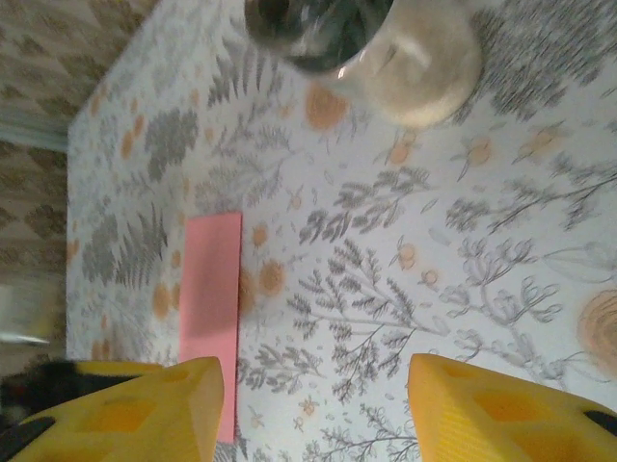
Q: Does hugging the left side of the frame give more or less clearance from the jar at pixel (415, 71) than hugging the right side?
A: more
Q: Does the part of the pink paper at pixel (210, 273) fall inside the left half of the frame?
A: yes
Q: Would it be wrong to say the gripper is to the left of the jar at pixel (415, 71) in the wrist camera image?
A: no
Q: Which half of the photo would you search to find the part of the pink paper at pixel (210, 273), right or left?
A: left
